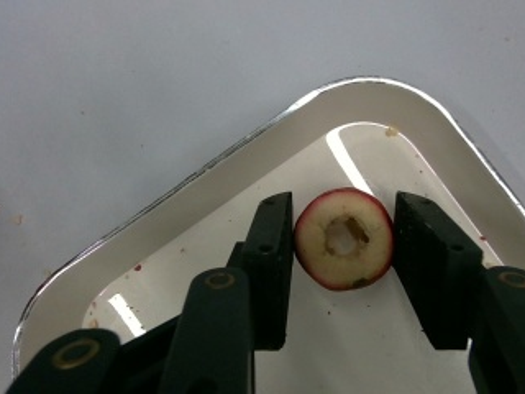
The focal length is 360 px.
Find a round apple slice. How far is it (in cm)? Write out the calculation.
Position in the image: (343, 229)
Edges: (337, 190), (349, 288)
Size in pixels = √((349 - 337)² + (288 - 190)²) = 99 px
Actual size ≈ 2.3 cm
Depth = focal length · actual size / size in pixels = 360 · 2.3 / 99 = 8.4 cm
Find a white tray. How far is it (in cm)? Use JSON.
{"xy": [368, 135], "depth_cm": 12.0}
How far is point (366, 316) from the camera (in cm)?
11.4
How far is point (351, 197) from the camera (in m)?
0.084
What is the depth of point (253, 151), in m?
0.111
